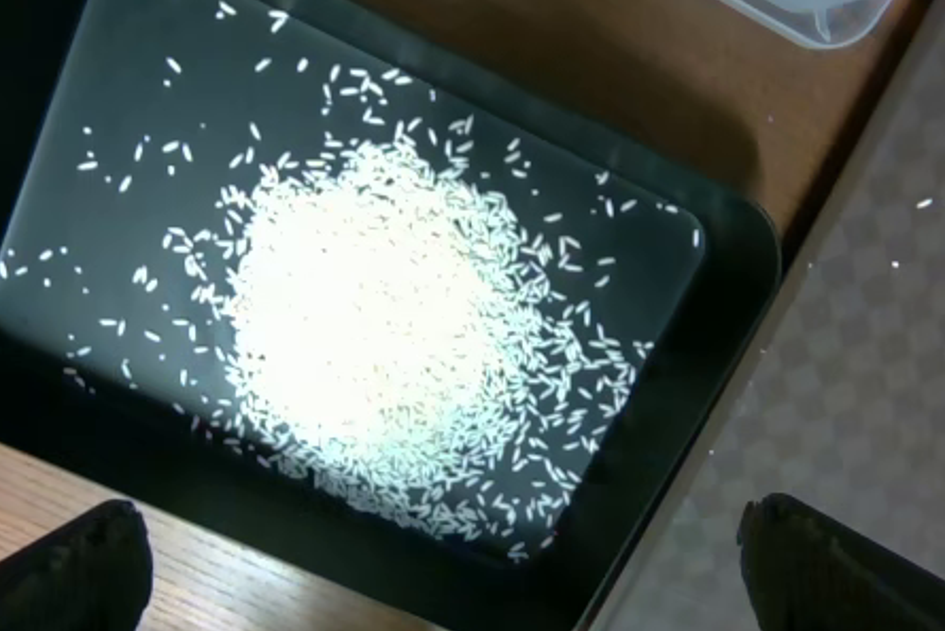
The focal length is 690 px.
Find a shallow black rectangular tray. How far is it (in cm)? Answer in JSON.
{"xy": [512, 606], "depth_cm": 27.8}
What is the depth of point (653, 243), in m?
0.263
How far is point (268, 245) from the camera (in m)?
0.263
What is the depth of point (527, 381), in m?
0.274
